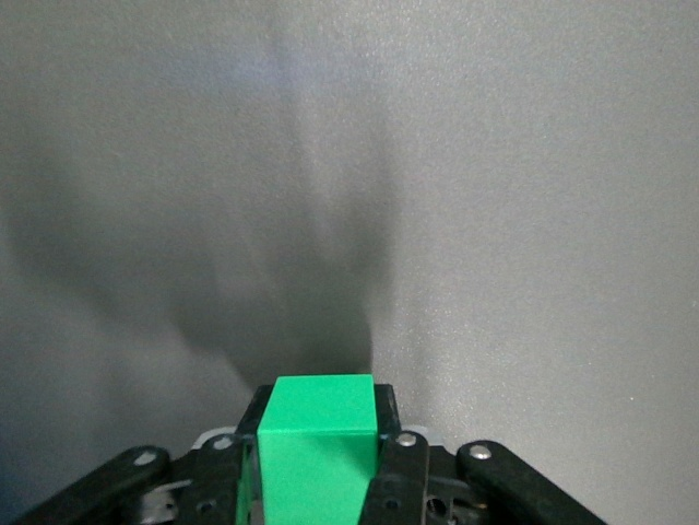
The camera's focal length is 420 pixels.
The green cube at x=317, y=454 is at a depth of 12.1cm.
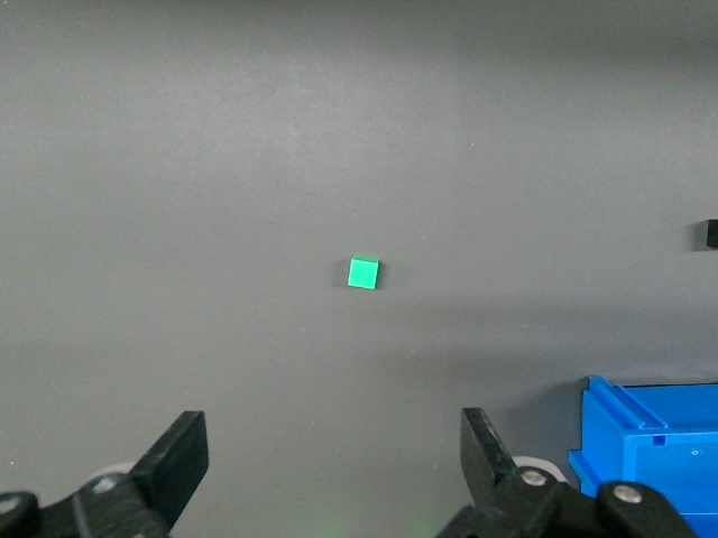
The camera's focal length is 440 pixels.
The point at x=452, y=100 is at a depth of 55.3cm.
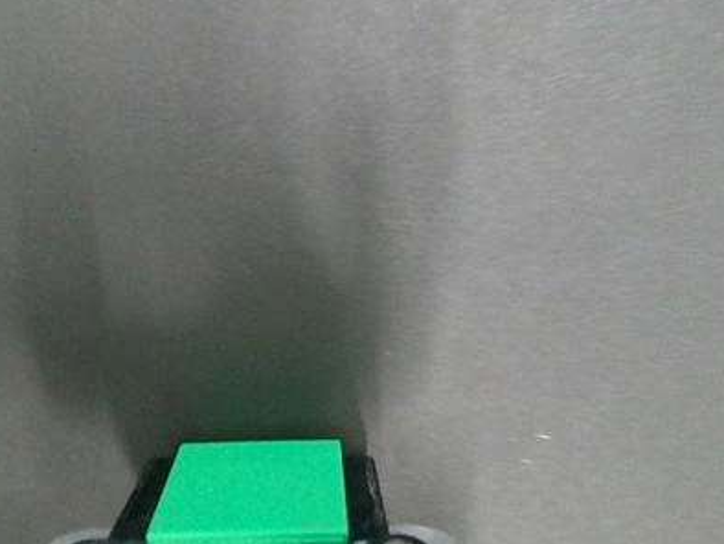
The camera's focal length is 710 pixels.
The point at x=544, y=138 is at a depth of 14.5cm.
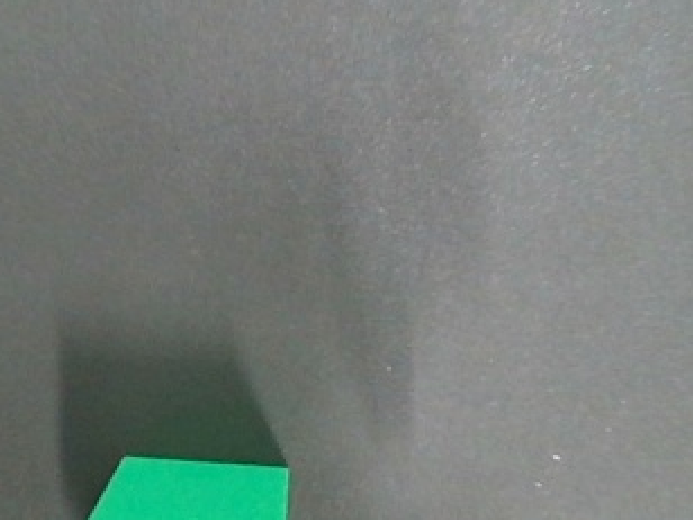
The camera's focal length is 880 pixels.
The point at x=680, y=363 is at a depth of 17.7cm.
